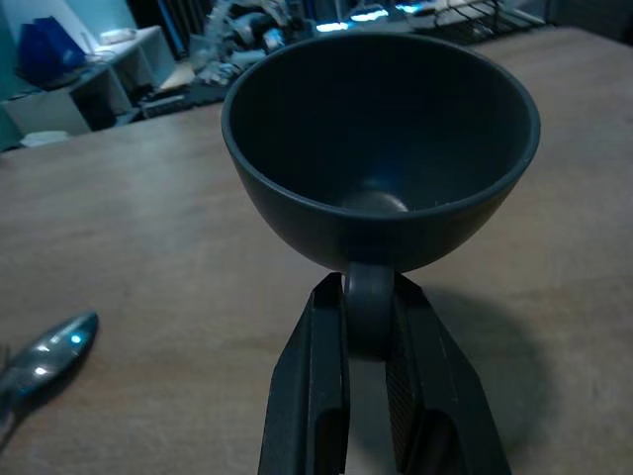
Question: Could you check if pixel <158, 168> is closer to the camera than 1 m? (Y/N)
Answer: Y

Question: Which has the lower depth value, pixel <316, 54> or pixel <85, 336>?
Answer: pixel <316, 54>

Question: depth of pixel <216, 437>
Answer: 0.173 m

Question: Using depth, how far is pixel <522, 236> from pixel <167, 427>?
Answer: 0.212 m

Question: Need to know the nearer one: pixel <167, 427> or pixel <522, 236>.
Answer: pixel <167, 427>

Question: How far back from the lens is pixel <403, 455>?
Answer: 0.073 m

